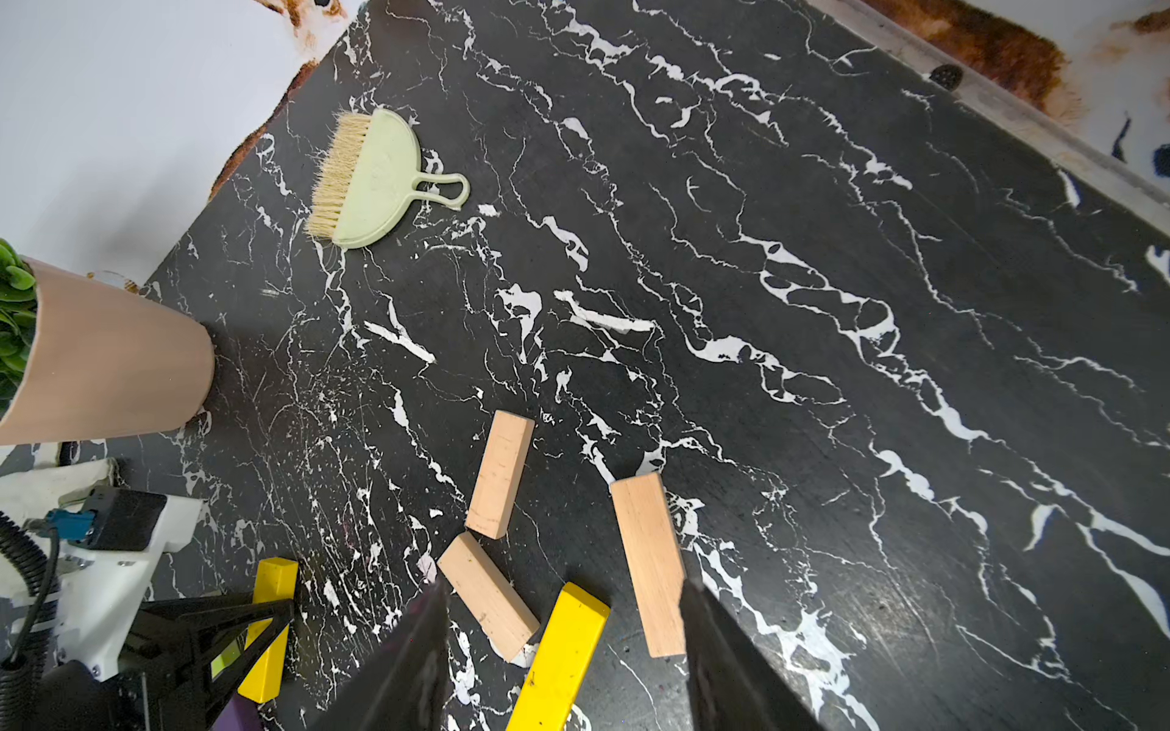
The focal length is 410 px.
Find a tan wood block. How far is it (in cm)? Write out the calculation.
Location: (640, 496)
Edge pixels: (630, 572), (681, 559)
Size in pixels = sqrt((681 - 630)^2 + (572 - 559)^2) = 53 px
True size ≈ 3.0 cm
Depth = focal length * true size / size in pixels = 410 * 3.0 / 53 = 23.2 cm
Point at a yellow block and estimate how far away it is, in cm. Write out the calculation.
Location: (579, 617)
Edge pixels: (536, 655), (585, 674)
Size in pixels = sqrt((585 - 536)^2 + (674 - 655)^2) = 53 px
True size ≈ 3.0 cm
Depth = focal length * true size / size in pixels = 410 * 3.0 / 53 = 23.2 cm
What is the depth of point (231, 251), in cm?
42.3
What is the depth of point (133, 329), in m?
0.339
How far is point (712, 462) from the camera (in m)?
0.241
